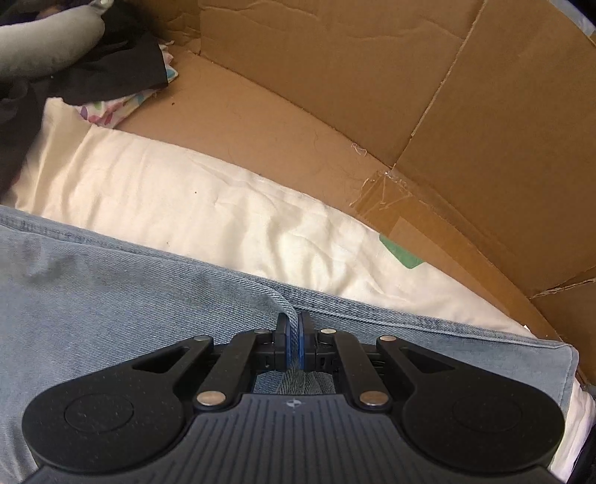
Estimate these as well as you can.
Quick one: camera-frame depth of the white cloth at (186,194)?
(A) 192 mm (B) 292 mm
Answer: A
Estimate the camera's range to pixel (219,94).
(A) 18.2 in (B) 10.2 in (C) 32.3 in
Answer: B
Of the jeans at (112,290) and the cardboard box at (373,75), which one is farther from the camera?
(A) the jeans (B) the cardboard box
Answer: B
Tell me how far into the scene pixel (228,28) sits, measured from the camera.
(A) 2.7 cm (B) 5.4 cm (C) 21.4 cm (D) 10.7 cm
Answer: C
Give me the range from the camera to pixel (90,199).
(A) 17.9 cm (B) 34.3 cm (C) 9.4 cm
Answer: A
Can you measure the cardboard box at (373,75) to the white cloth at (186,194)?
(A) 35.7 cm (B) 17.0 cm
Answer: B
